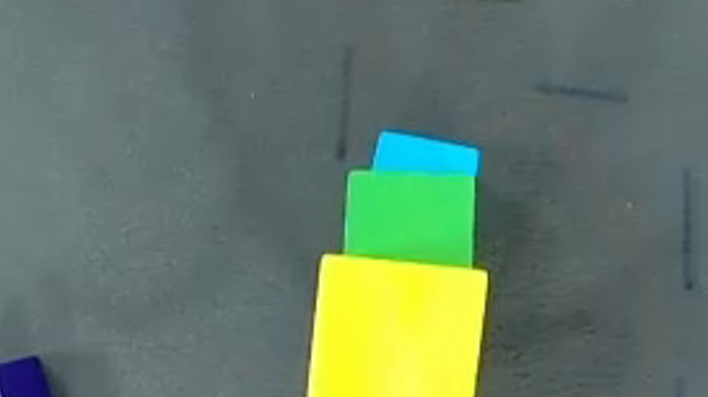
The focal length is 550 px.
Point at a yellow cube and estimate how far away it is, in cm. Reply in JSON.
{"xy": [398, 325], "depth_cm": 9.7}
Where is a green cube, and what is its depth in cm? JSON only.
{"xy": [408, 216], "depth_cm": 12.6}
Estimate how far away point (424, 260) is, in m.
0.13
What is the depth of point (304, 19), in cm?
18.6
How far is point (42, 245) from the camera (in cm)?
17.9
